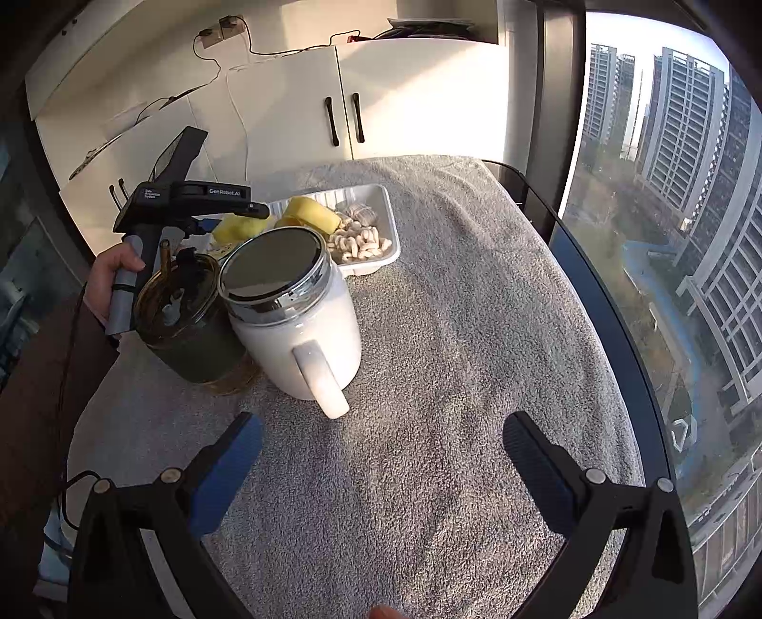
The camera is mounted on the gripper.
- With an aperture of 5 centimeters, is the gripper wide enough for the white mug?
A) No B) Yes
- A
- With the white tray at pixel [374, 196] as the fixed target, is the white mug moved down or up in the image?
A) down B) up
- B
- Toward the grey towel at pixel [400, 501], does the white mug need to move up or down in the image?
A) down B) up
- A
